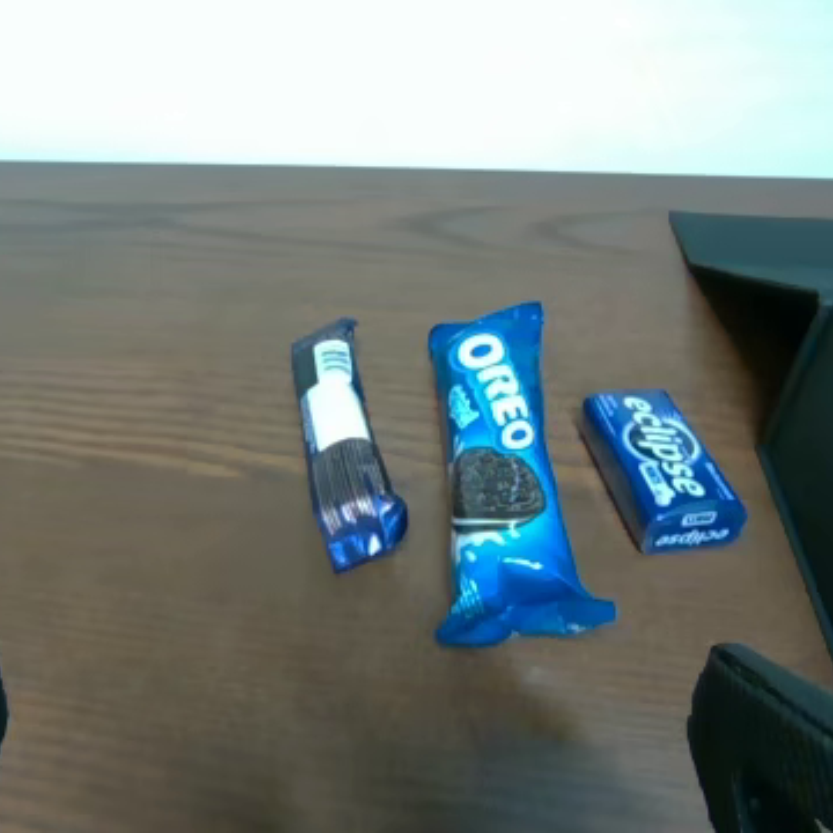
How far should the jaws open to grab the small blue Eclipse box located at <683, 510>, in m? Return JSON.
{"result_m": 0.04}
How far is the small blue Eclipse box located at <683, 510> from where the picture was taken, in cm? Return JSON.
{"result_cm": 28}
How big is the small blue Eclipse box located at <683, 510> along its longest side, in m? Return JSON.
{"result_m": 0.08}
